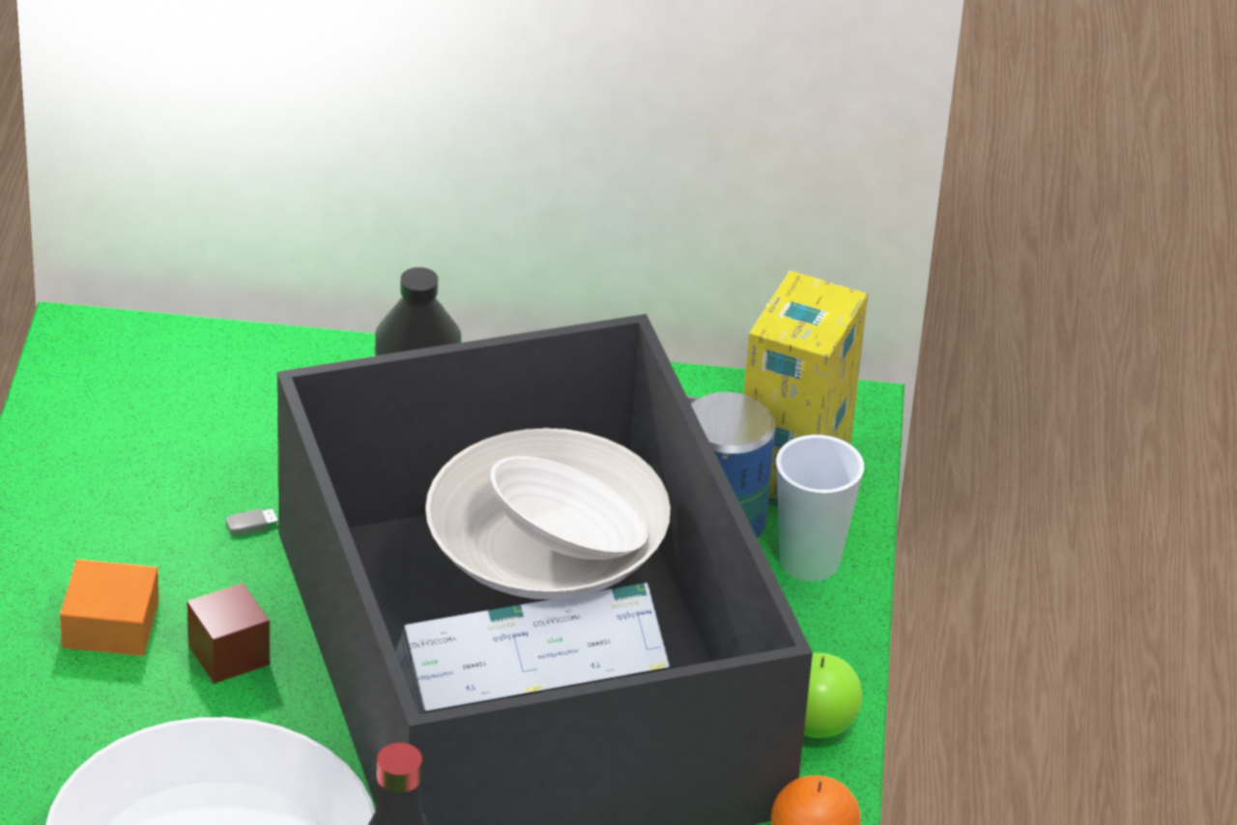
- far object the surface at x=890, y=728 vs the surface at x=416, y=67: surface at x=890, y=728
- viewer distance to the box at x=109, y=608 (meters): 3.02
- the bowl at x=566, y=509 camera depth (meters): 3.05
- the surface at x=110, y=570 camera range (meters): 3.05
